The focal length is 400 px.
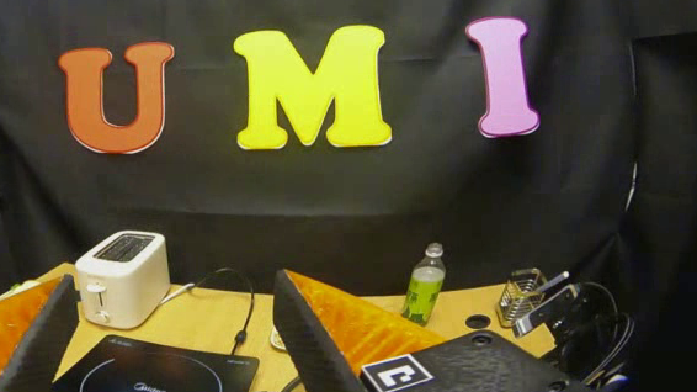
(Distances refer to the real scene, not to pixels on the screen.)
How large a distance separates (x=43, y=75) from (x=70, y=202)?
15.43 inches

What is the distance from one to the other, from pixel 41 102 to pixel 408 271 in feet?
3.408

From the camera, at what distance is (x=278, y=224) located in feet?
2.866

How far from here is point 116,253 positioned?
2.038ft

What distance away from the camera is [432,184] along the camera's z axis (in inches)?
34.93

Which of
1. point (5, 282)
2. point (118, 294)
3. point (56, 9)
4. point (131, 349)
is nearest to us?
point (131, 349)

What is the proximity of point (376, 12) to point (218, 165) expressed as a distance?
0.518m

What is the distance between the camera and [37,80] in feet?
2.368

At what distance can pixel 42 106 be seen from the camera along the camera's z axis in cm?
74.0

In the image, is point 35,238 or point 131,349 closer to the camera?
point 131,349

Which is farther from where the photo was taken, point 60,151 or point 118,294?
point 60,151

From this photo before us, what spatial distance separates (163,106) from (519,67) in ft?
2.759

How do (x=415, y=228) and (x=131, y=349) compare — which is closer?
(x=131, y=349)

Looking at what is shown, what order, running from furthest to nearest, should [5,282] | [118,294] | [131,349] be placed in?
[5,282]
[118,294]
[131,349]

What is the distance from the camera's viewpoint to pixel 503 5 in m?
0.792

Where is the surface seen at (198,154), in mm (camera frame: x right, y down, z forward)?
(-328, -101, 818)

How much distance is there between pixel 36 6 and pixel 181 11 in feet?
1.442

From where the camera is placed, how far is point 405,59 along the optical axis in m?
0.812

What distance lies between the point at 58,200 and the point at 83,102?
304 millimetres

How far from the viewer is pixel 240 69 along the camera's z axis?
776 millimetres

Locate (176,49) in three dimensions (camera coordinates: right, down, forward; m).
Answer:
(-0.367, -0.365, 0.749)

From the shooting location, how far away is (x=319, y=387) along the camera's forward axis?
0.347 feet

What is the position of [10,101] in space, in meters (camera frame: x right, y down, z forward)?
(-0.870, -0.251, 0.720)
